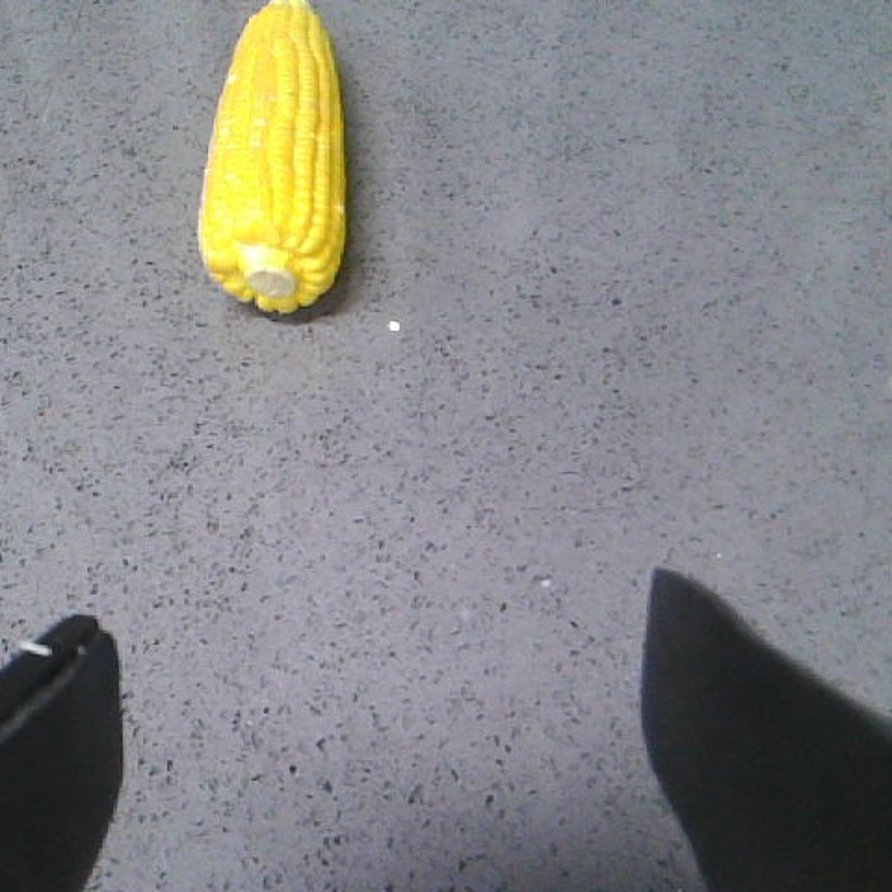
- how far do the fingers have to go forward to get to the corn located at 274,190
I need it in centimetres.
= 22.0
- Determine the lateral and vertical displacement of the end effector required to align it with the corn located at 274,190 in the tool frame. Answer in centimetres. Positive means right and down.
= (-3.7, -3.6)
